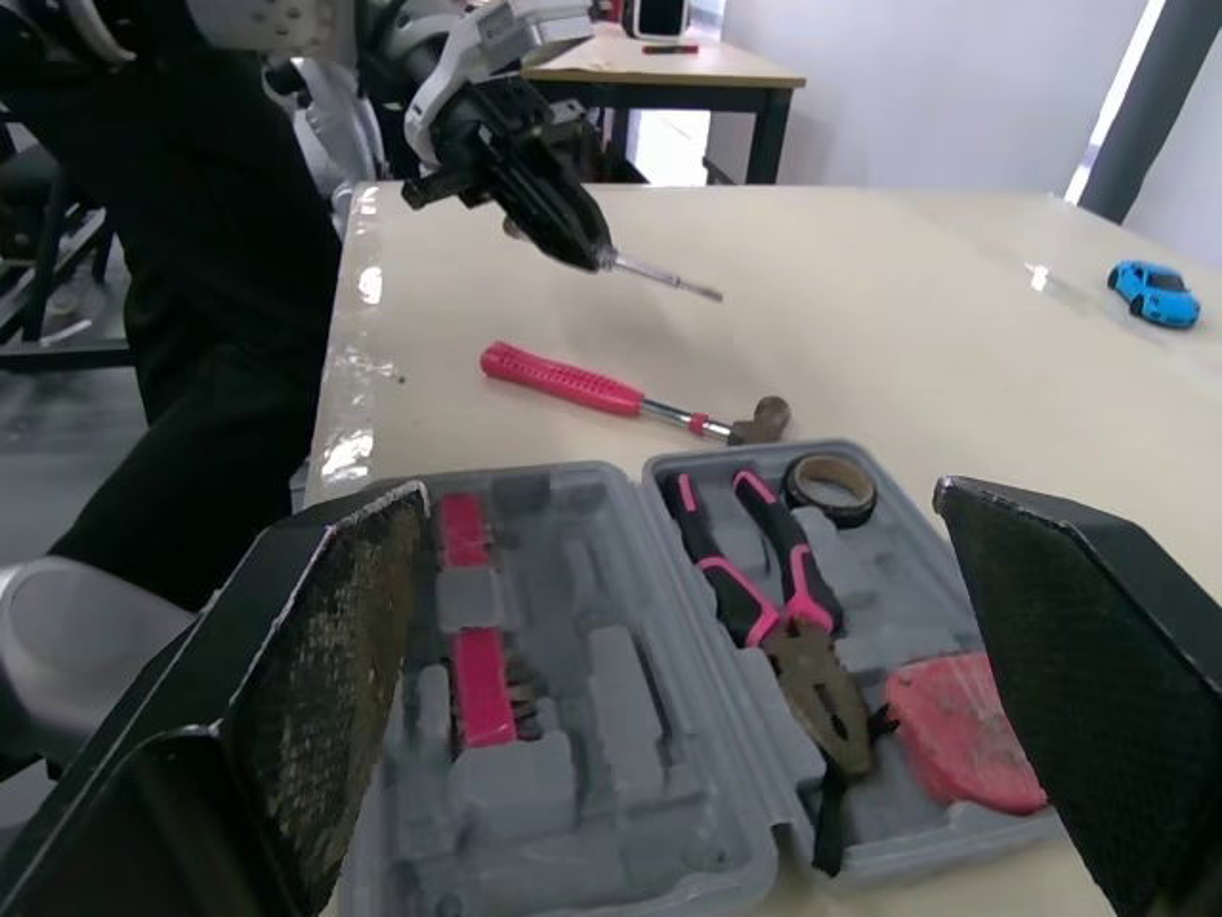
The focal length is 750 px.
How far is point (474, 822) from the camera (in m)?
0.22
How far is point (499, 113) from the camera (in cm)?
35.3
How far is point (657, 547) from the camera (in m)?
0.31
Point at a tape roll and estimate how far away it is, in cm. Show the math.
Location: (816, 472)
Endpoints: (788, 466), (874, 509)
Apparent size = √((874 - 788)² + (509 - 466)²) = 96 px
Actual size ≈ 4.2 cm
Distance from the camera = focal length × actual size / apparent size = 750 × 4.2 / 96 = 32.8 cm
